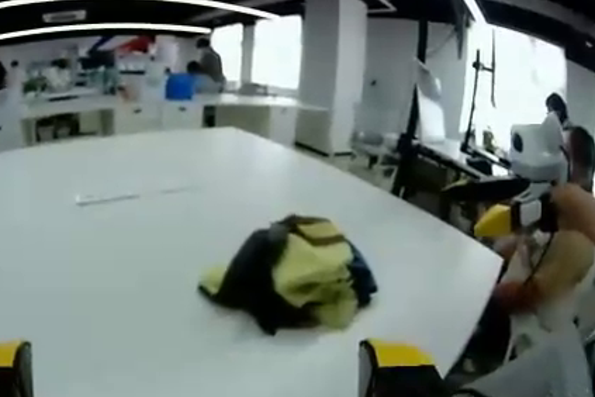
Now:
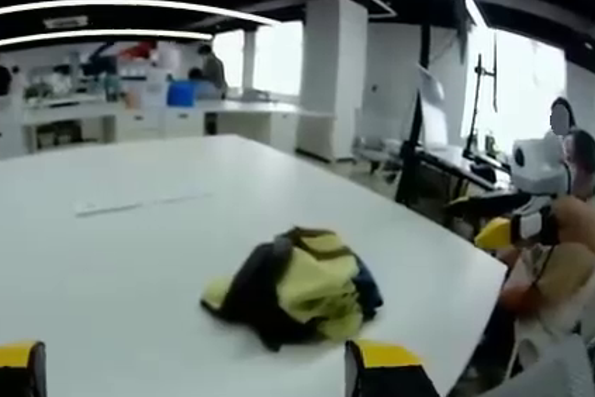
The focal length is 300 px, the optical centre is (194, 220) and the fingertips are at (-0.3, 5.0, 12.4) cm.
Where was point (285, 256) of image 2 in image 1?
[280, 242]
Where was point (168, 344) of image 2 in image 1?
[165, 329]
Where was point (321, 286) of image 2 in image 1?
[316, 271]
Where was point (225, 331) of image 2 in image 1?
[222, 316]
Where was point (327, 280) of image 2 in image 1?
[322, 266]
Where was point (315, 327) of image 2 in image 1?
[310, 311]
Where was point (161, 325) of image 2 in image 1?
[158, 312]
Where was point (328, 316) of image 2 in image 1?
[323, 300]
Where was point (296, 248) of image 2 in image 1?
[291, 234]
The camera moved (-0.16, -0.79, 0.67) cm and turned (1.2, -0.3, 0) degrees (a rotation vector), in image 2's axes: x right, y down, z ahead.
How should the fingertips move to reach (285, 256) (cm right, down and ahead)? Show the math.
Same point in image 1: (280, 242)
Lens distortion: small
Without the rotation = (280, 242) rotated by (-1.2, 0.3, 0) degrees = (282, 248)
Shift in y = 248 - 256 = -8 px, too small to triangulate
Depth ≈ 31.0 cm
Right of the camera ≈ 9.8 cm
Down from the camera ≈ 4.0 cm
From the fingertips = (right, down, depth) - fingertips = (9.8, 4.0, 31.0) - (-0.3, 5.0, 12.4) = (10.1, -1.0, 18.6) cm
Between the fingers? no
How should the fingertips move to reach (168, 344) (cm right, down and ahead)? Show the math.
Same point in image 1: (165, 329)
Lens distortion: small
Without the rotation = (165, 329) rotated by (-1.2, 0.3, 0) degrees = (166, 336)
Shift in y = 336 - 344 = -8 px, too small to triangulate
Depth ≈ 28.6 cm
Right of the camera ≈ -2.7 cm
Down from the camera ≈ 12.7 cm
From the fingertips = (right, down, depth) - fingertips = (-2.7, 12.7, 28.6) - (-0.3, 5.0, 12.4) = (-2.4, 7.7, 16.2) cm
Between the fingers? no
